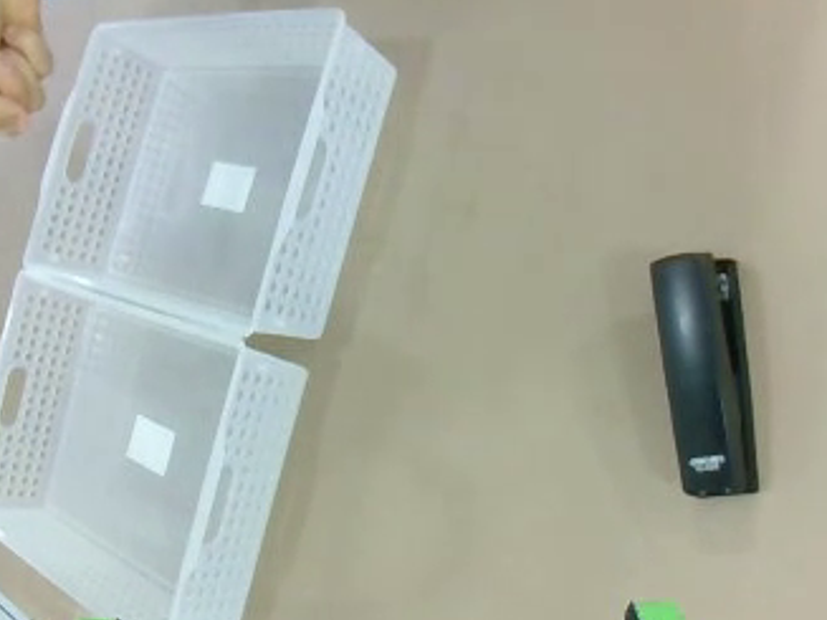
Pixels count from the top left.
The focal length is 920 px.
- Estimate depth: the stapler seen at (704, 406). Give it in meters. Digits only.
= 0.41
